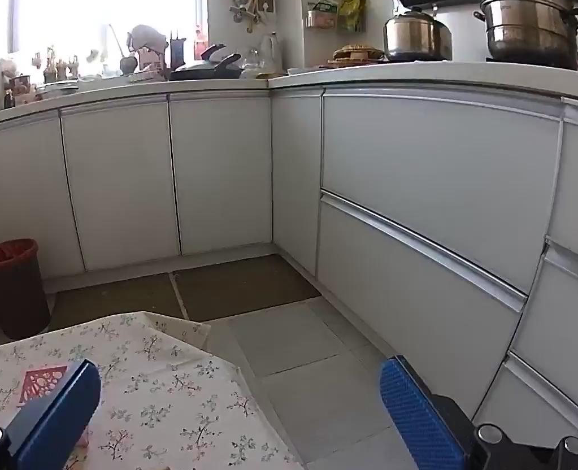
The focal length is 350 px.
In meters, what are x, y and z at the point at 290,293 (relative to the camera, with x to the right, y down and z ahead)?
(0.008, 0.217, 1.291)

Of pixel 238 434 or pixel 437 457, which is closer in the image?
pixel 437 457

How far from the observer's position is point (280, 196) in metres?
1.38

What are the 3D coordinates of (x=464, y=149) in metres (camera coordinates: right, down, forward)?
(0.330, -0.162, 0.581)

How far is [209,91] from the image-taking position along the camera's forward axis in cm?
120.2

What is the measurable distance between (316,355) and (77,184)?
3.321 feet

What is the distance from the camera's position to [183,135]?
1.22 metres

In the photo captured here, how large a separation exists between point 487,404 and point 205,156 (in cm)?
119.9

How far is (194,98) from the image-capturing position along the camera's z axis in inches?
46.66

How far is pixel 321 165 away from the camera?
3.524 ft

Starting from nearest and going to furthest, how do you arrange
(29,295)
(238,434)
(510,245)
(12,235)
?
(238,434)
(510,245)
(29,295)
(12,235)

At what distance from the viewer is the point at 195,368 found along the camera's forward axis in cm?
53.9

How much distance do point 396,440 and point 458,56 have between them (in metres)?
1.17

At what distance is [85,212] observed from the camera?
113.7cm

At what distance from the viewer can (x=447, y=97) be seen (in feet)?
1.92

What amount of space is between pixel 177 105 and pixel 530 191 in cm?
113.0

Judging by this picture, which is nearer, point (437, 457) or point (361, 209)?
point (437, 457)

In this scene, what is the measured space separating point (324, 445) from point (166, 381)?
40.1 cm

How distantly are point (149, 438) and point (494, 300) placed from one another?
61.8 cm

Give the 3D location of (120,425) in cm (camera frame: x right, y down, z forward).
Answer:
(-23.7, 27.3, 40.4)

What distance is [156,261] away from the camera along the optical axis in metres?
1.35

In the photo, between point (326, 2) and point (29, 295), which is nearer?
point (29, 295)

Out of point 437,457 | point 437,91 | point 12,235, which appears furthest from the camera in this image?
point 12,235
